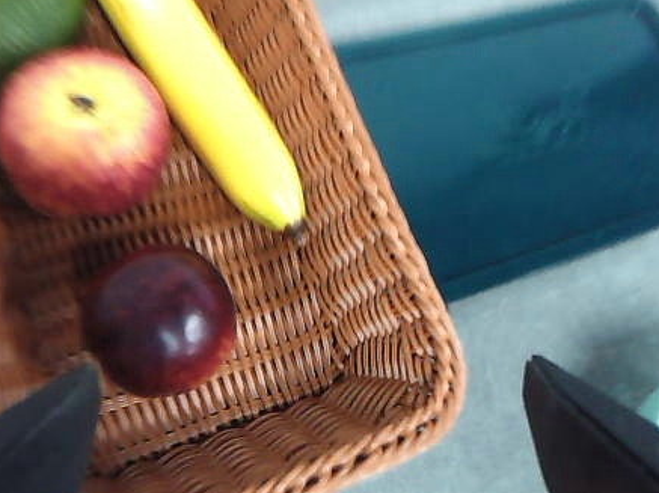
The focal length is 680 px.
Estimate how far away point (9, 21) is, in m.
0.291
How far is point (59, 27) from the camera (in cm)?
30.4
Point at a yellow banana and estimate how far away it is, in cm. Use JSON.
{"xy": [160, 24], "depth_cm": 31.2}
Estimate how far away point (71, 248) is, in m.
0.316
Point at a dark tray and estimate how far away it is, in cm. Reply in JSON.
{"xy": [546, 134], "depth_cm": 41.9}
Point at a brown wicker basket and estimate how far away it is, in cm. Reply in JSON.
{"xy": [341, 383], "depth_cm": 31.7}
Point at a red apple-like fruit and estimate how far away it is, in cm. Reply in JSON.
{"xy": [80, 116], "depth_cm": 26.7}
